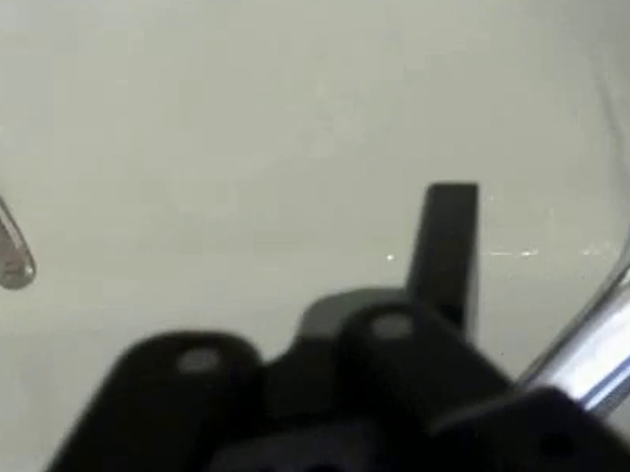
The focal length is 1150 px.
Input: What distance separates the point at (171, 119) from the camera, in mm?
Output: That's 690 millimetres.
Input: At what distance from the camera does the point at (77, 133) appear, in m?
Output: Approximately 0.699 metres.
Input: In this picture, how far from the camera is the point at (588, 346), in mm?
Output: About 312 millimetres from the camera.
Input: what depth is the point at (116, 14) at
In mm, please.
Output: Somewhere near 675 millimetres.
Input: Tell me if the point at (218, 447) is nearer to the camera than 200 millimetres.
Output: Yes.
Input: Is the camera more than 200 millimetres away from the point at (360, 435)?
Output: No.
